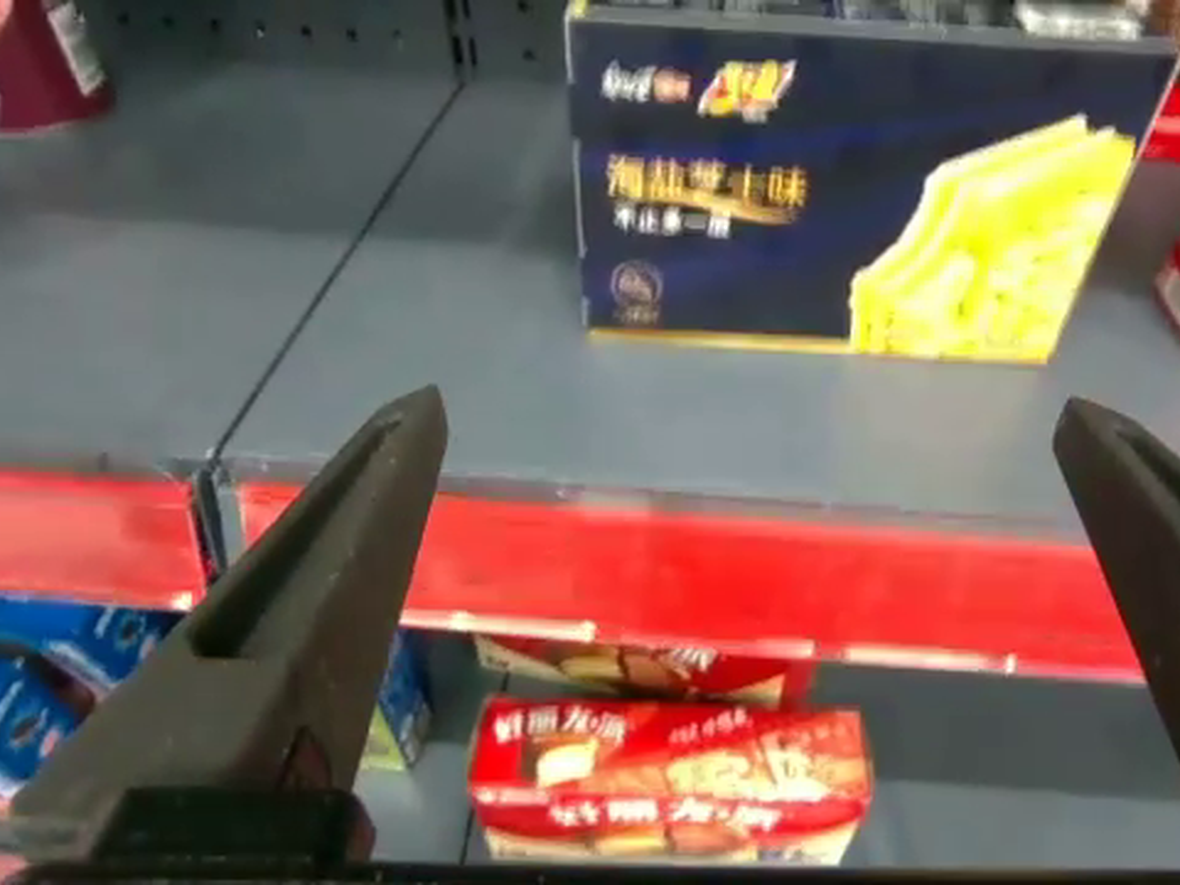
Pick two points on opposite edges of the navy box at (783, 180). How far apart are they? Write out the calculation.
True span ≈ 15.8 cm
Edges: (578, 180), (1124, 180)
Apparent span = 1124 - 578 = 546 px
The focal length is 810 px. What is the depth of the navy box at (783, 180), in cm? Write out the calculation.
Distance = focal length * true span / apparent span = 810 * 15.8 / 546 = 23.4 cm
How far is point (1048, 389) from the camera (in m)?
0.27
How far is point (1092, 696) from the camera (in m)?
0.65
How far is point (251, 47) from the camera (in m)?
0.44
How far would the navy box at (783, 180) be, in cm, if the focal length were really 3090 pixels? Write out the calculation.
Distance = focal length * true span / apparent span = 3090 * 15.8 / 546 = 89.4 cm
